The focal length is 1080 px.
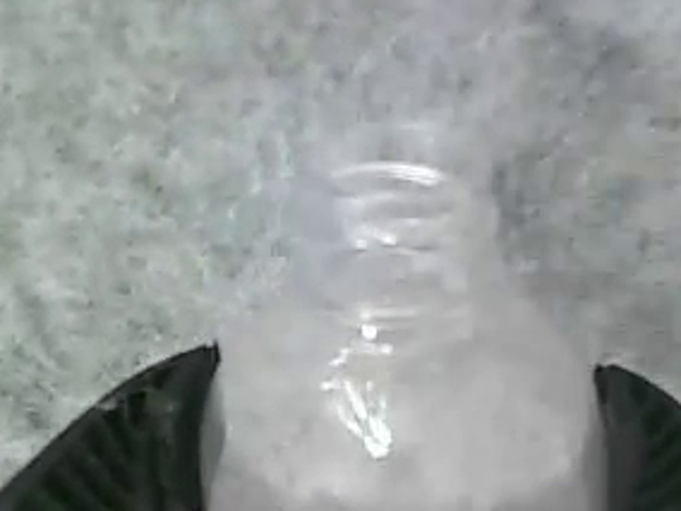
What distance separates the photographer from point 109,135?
6.14 inches

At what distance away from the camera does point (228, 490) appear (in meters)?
0.124

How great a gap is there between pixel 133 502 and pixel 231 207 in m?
0.060

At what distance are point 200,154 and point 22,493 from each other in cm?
6.3

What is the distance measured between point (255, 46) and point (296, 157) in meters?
0.017

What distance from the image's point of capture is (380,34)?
150 mm

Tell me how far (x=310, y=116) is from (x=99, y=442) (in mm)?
59

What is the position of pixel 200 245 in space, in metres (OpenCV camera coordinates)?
(-0.021, -0.001, 0.162)

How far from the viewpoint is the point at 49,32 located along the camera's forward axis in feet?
0.494

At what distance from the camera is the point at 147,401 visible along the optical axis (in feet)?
0.410

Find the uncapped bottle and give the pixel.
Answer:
(401,447)

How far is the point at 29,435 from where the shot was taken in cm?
17.6

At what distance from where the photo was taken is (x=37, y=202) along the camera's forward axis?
0.526 ft

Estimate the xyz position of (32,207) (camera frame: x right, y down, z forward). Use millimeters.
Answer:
(-45, -7, 160)

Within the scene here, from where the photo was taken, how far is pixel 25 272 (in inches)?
6.48
